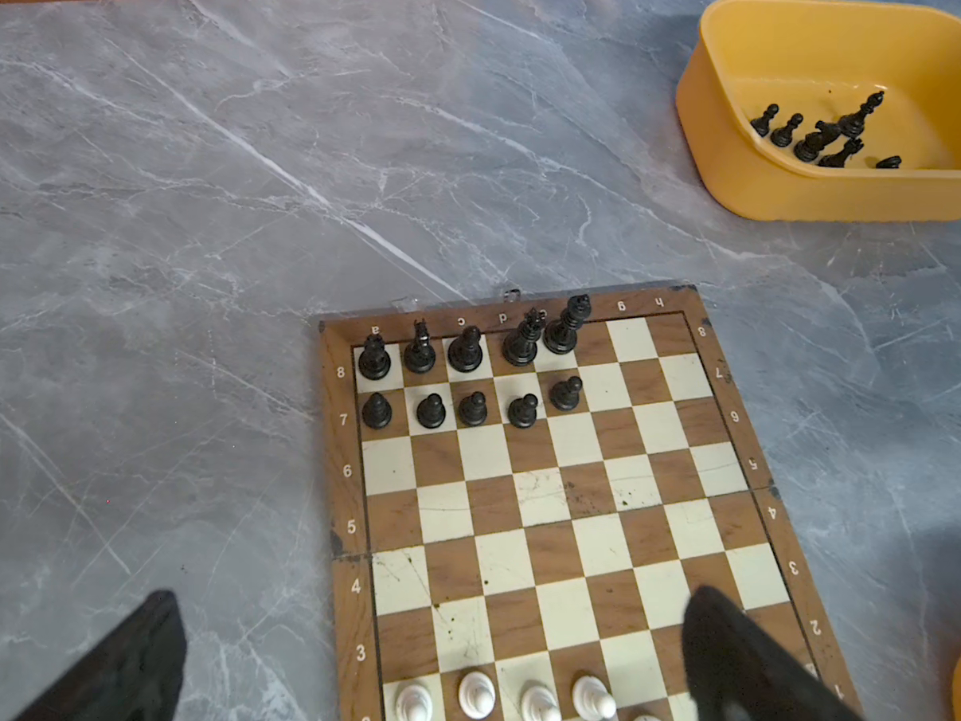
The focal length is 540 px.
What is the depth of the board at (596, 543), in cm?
28.1
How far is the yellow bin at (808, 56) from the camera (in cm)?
42.8
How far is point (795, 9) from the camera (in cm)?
41.2
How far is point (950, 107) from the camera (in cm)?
43.5
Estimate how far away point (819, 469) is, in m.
0.317
